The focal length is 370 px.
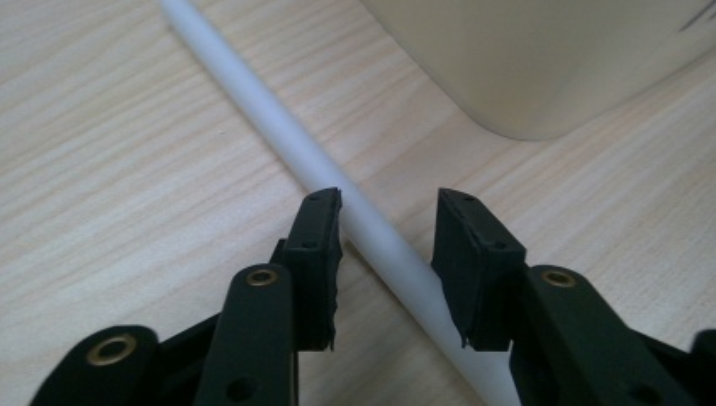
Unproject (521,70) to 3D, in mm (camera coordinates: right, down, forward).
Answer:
(47, -38, 105)

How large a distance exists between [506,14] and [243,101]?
0.286ft

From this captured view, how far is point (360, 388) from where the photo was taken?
0.322 ft

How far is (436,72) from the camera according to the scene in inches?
5.35

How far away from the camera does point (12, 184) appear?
12.2 centimetres

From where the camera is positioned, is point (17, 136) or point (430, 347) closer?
point (430, 347)

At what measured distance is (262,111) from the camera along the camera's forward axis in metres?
0.126

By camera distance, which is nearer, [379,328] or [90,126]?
[379,328]

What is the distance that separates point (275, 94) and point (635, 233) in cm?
13.2

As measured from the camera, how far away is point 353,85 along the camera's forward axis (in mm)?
140

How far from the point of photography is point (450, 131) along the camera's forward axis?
13.2 cm

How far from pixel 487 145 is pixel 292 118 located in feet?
0.226

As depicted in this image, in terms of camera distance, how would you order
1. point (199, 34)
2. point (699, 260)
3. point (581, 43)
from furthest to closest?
point (199, 34) → point (699, 260) → point (581, 43)

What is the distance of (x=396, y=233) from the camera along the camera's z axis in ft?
0.360

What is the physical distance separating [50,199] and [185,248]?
51mm

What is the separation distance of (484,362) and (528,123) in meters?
0.078

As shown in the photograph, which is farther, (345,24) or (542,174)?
(345,24)

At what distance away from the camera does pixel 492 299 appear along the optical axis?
0.233ft

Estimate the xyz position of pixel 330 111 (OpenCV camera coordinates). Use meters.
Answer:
(-0.010, -0.034, 0.135)

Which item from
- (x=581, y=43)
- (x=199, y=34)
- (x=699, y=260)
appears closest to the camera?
(x=581, y=43)

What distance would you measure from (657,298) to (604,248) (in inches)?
0.75

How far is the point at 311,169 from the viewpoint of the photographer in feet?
0.383

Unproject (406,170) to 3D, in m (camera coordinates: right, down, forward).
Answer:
(0.016, -0.011, 0.125)
